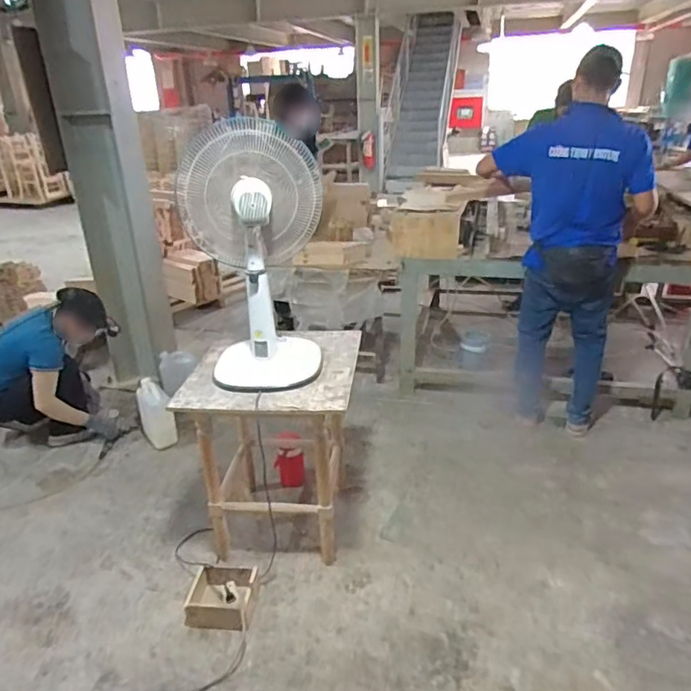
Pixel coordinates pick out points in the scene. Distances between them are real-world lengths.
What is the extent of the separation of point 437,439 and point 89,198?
1964 millimetres

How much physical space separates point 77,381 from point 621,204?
2.531m

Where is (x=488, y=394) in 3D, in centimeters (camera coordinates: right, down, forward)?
(72.2, 24.7, 280.0)

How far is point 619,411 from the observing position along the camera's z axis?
2663mm

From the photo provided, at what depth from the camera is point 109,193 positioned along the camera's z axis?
8.551ft

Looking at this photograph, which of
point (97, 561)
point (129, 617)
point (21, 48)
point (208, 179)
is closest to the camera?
point (208, 179)

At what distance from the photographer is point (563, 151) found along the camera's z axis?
2.105m

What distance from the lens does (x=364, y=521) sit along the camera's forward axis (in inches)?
81.38

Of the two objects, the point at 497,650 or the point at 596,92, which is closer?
the point at 497,650

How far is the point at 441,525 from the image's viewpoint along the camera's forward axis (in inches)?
80.44

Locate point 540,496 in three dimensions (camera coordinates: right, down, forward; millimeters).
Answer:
(775, 598, 2192)

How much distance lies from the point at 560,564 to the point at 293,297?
1733 millimetres

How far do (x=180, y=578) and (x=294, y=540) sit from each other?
41.4cm

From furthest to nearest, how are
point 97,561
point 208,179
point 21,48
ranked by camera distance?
1. point 21,48
2. point 97,561
3. point 208,179

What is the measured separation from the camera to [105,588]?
1897 mm

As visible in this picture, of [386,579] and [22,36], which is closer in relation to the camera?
[386,579]

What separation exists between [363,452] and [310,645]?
899mm

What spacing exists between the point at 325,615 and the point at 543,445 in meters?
1.259

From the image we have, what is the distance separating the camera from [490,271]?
2504 millimetres

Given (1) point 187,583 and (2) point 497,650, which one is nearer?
(2) point 497,650

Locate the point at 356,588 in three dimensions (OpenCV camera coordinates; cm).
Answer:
(3.5, 79.6, 181.0)

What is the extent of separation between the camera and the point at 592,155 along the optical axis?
6.786ft

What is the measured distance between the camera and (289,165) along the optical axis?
5.291 feet
